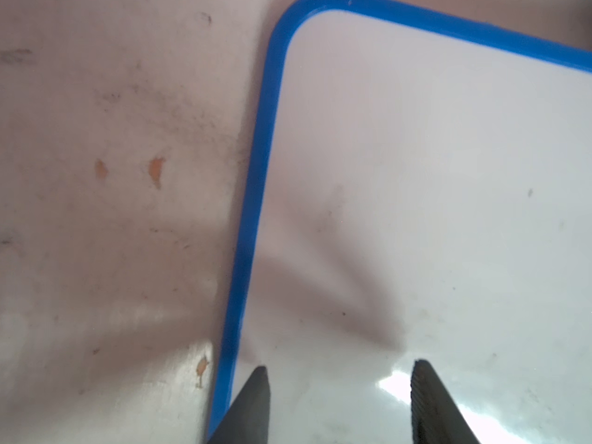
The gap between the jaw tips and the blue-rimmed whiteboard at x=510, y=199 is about 7.9 cm.
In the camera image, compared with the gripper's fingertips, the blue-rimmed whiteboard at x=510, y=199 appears higher.
